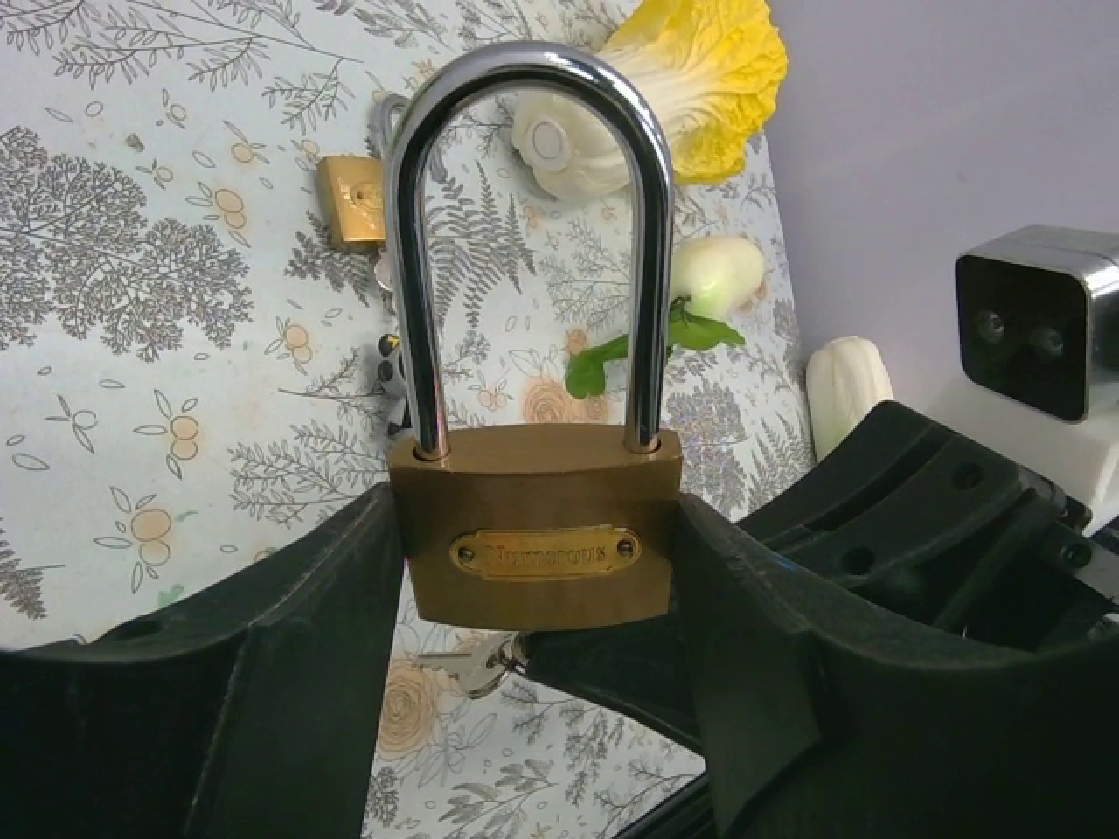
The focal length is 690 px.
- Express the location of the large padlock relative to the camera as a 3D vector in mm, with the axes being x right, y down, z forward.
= (-2, 19, 133)
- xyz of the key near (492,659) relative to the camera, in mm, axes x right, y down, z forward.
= (-14, 60, 176)
